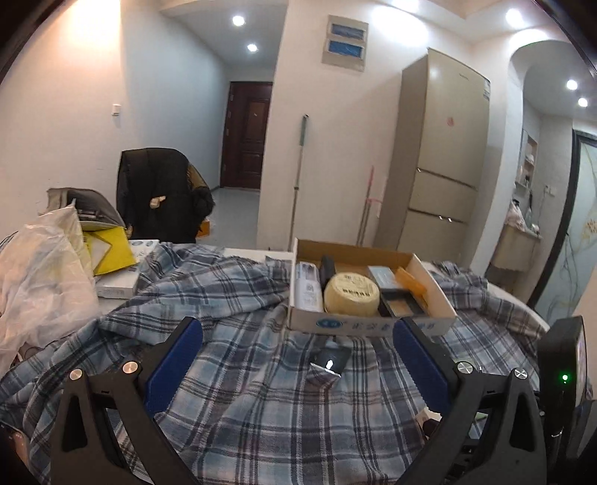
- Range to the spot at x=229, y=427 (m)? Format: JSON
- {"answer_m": 0.139}
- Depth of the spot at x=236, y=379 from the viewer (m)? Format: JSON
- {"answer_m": 0.194}
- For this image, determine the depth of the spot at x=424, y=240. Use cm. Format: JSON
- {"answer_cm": 130.1}
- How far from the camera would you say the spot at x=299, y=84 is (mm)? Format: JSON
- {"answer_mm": 1328}
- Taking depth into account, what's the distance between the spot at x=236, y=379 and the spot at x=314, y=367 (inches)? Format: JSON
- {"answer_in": 3.1}
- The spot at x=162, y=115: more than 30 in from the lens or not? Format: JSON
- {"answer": true}
